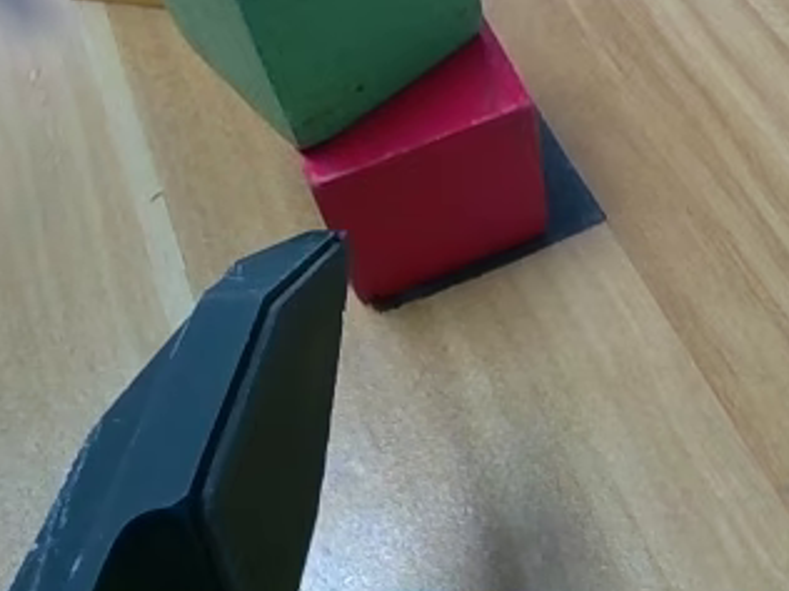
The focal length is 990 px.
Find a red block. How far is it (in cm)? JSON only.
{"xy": [430, 185], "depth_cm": 16.9}
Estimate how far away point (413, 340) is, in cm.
18.4
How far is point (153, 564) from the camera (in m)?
0.08
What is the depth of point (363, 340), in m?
0.18
